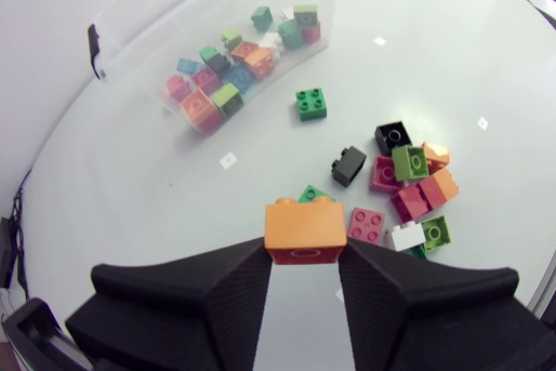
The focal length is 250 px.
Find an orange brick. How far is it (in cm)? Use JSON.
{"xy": [305, 229], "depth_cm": 9.4}
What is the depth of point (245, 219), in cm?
25.8
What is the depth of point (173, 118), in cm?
31.1
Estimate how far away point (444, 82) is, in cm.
29.3
